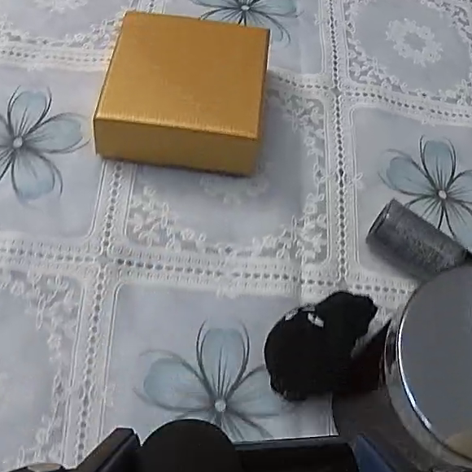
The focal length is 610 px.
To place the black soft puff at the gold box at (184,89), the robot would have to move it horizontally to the left in the image.
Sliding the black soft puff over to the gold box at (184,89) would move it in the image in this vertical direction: up.
